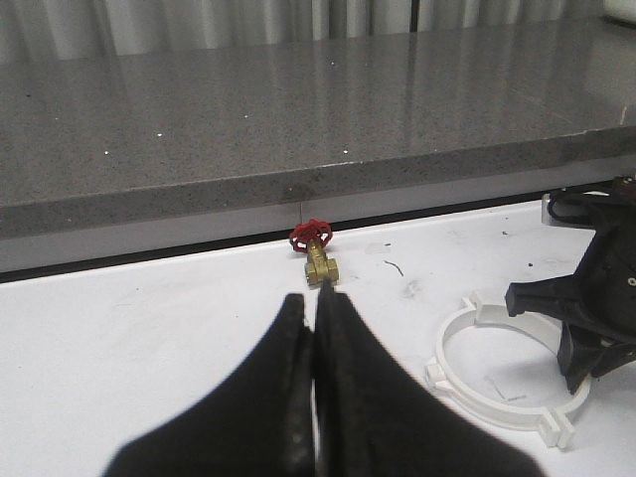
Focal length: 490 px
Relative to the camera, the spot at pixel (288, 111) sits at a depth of 730 mm.
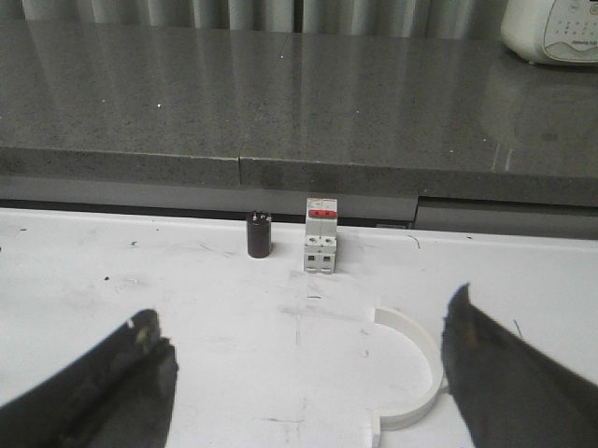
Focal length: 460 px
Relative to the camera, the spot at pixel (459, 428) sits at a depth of 385 mm.
